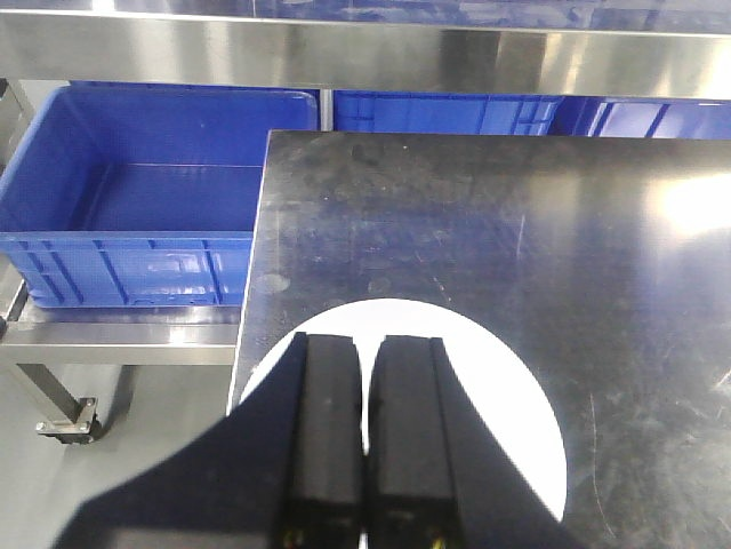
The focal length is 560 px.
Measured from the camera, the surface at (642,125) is 93.0 cm away.
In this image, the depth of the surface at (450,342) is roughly 37.7 cm.
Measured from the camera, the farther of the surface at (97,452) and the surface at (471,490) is the surface at (97,452).
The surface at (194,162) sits 107.3 cm from the camera.
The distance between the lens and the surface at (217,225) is 98.2 cm.
